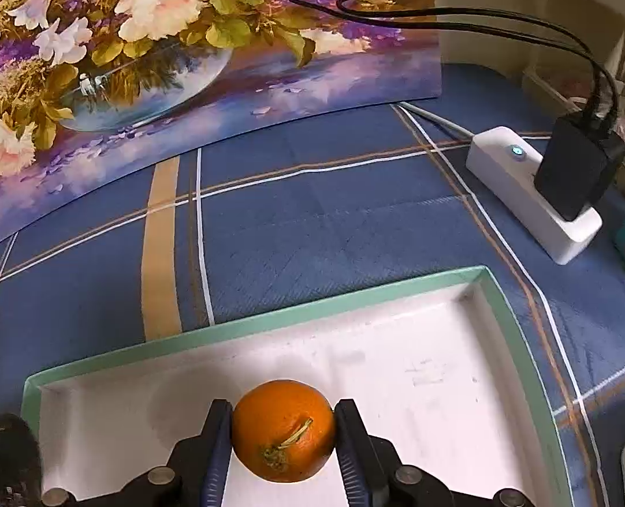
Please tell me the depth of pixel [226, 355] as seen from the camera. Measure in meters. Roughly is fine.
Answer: ~0.19 meters
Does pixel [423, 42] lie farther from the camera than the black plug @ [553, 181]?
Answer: yep
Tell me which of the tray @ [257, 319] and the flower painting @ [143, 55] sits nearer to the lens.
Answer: the tray
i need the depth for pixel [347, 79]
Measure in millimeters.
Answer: ~306 millimeters
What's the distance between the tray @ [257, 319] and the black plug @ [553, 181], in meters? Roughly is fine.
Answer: ~0.21 meters
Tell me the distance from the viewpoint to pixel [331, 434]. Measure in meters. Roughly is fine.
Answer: ~0.10 meters
